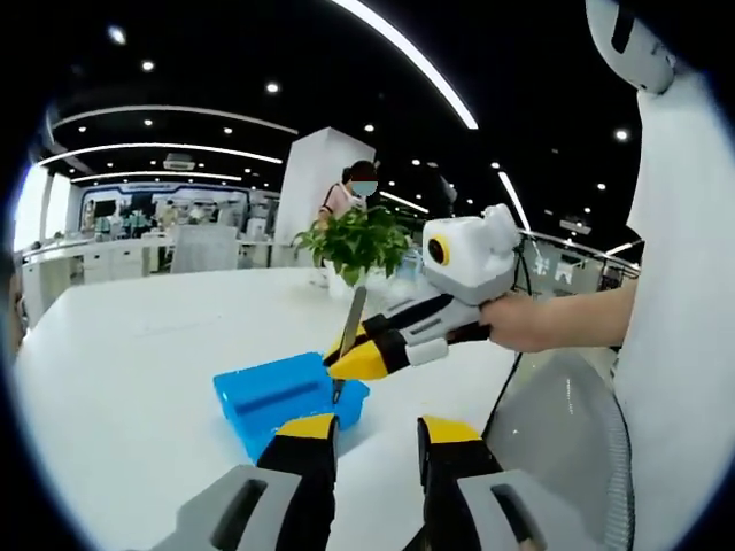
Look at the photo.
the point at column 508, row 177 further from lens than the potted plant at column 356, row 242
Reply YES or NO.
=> YES.
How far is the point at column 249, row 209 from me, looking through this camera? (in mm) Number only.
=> 4194
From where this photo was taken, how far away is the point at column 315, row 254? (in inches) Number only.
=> 32.6
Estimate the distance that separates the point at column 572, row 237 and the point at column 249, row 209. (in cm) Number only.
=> 672.2
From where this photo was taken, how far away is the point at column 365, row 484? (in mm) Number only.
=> 199
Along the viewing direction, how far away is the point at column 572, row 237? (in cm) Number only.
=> 377.2
